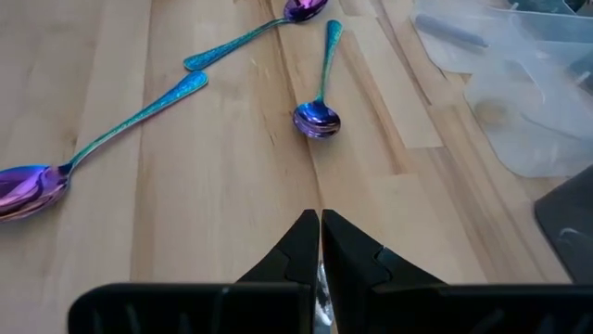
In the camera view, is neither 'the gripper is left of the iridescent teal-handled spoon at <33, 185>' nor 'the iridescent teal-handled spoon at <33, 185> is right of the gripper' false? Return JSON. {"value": "no"}
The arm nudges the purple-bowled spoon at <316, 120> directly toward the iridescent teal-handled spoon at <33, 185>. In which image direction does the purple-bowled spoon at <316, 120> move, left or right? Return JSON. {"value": "left"}
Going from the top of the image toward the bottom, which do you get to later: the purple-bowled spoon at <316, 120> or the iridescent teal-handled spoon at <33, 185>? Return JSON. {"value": "the iridescent teal-handled spoon"}
